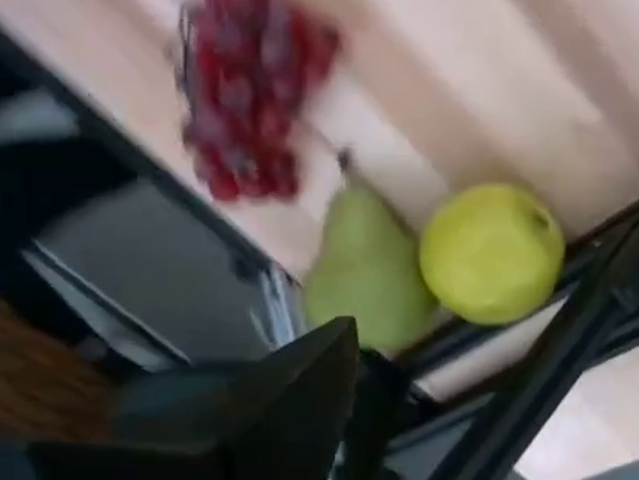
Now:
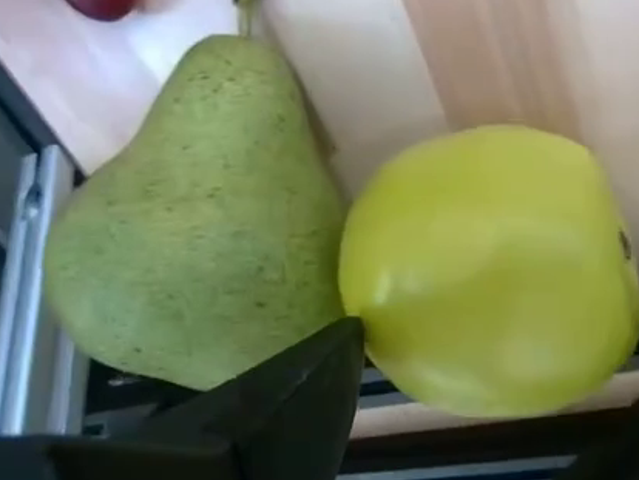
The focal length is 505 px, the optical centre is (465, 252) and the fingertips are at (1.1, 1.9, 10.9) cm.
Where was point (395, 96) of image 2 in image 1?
[423, 187]
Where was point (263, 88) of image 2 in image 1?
[368, 208]
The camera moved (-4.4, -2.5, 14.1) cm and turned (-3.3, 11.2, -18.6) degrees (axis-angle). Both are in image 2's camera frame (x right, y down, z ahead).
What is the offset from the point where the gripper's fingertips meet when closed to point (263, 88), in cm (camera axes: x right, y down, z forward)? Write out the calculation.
Match in image 1: (368, 208)
Lens distortion: small
Without the rotation = (368, 208) rotated by (3.3, -11.2, 18.6) degrees = (287, 128)
Parallax in y = 128 - 88 = 40 px
Pixels from centre = 128 - 252 = -124 px
Depth = (focal length * move down - pixels from centre * move ahead) / parallax = (505 * (-2.5) - (-124) * 14.1) / 40 = (-1262.5 - (-1748.4)) / 40 = 485.9 / 40 = 12.1 cm
Right of the camera = (x - centre x) * depth / focal length = (263 - 465) * 12.1 / 505 = -4.8 cm
Down from the camera = (y - centre y) * depth / focal length = (88 - 252) * 12.1 / 505 = -3.9 cm
From the fingertips = (right, down, depth) - fingertips = (-4.8, -3.9, 12.1) - (1.1, 1.9, 10.9) = (-5.9, -5.8, 1.2) cm
If I closed now, would that point be between the fingertips? no
